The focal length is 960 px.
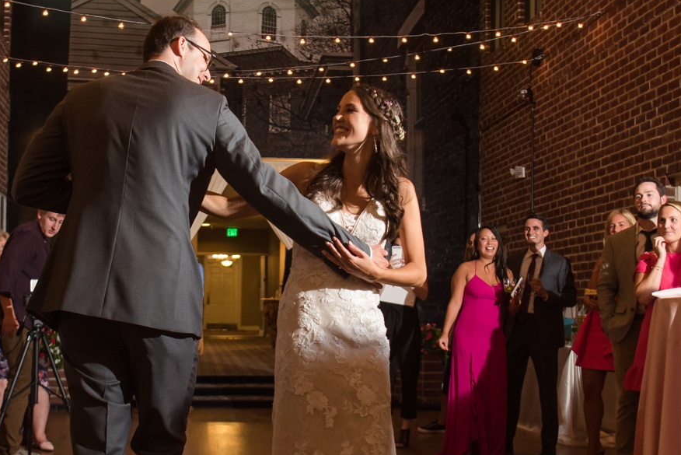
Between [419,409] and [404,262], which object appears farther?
[419,409]

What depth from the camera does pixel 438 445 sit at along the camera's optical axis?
7.27 m

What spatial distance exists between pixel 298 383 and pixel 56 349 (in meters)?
4.65

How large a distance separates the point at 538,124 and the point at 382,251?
7.00 metres

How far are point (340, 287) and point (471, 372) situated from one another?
3868mm

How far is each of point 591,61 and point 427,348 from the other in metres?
3.39

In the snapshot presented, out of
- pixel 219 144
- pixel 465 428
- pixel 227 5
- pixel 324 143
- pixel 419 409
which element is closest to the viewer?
pixel 219 144

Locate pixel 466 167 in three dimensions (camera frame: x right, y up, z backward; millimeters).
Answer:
(1540, 736, -11904)

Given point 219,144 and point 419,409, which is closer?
point 219,144

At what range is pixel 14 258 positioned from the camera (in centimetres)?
586

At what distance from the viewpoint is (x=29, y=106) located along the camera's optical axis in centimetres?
1331

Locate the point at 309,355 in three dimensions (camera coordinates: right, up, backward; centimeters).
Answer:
(-9, -36, -269)

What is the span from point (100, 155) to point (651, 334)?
2.74m

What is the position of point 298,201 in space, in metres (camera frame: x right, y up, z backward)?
(-0.11, 0.07, -2.54)

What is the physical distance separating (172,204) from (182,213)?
4cm

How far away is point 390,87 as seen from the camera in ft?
49.5

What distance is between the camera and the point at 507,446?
21.7ft

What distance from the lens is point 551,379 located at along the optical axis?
6.45 metres

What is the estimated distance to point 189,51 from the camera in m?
2.62

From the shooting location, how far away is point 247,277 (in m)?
28.1

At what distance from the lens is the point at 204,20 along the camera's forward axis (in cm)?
3285

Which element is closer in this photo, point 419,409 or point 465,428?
point 465,428

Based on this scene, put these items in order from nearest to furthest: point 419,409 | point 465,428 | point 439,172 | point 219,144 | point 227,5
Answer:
point 219,144 → point 465,428 → point 419,409 → point 439,172 → point 227,5
